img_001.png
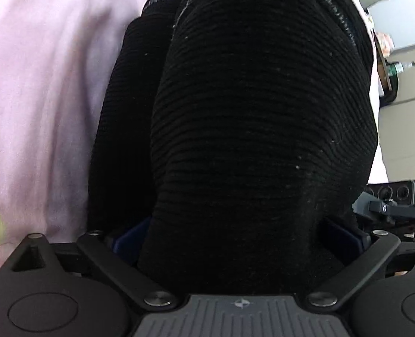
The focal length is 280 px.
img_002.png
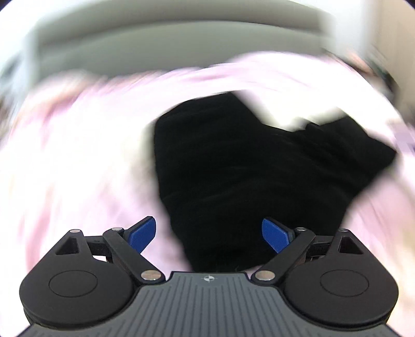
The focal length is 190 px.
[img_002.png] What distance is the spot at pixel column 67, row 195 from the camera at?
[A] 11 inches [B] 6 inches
[A]

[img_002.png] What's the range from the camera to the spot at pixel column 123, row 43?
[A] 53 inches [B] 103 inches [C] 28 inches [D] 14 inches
[C]

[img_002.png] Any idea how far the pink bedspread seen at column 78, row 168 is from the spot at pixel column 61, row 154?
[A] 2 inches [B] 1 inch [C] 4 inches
[C]

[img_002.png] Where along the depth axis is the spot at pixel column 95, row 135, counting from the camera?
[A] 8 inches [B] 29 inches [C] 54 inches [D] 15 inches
[D]

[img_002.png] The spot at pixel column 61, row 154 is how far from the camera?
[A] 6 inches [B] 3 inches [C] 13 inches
[C]

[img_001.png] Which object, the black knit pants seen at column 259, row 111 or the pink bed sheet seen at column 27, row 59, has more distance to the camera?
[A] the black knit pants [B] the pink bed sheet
[B]

